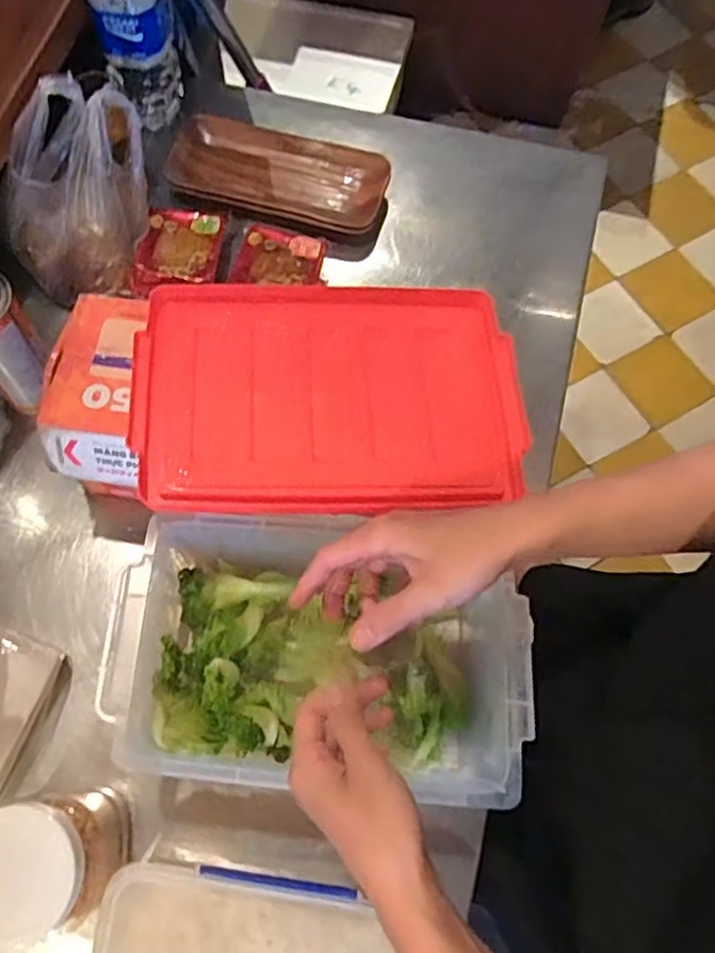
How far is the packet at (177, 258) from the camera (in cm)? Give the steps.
Endpoints: (135, 252), (222, 251)
Real span ~ 10.0 cm
Apparent span = sqrt((222 - 135)**2 + (252 - 251)**2) = 87 px
Focal length ~ 660 px
Depth = focal length * real span / apparent span = 660 * 10.0 / 87 = 75.9 cm
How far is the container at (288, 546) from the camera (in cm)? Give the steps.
Endpoints: (105, 640), (532, 682)
Real span ~ 37.0 cm
Apparent span = sqrt((532 - 105)**2 + (682 - 640)**2) = 429 px
Depth = focal length * real span / apparent span = 660 * 37.0 / 429 = 56.9 cm
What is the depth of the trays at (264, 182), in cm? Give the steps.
Endpoints: (168, 157), (386, 206)
Real span ~ 27.7 cm
Apparent span = sqrt((386 - 168)**2 + (206 - 157)**2) = 223 px
Depth = focal length * real span / apparent span = 660 * 27.7 / 223 = 82.0 cm
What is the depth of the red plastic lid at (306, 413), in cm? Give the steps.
Endpoints: (130, 403), (525, 406)
Real span ~ 33.4 cm
Apparent span = sqrt((525 - 130)**2 + (406 - 403)**2) = 395 px
Depth = focal length * real span / apparent span = 660 * 33.4 / 395 = 55.8 cm
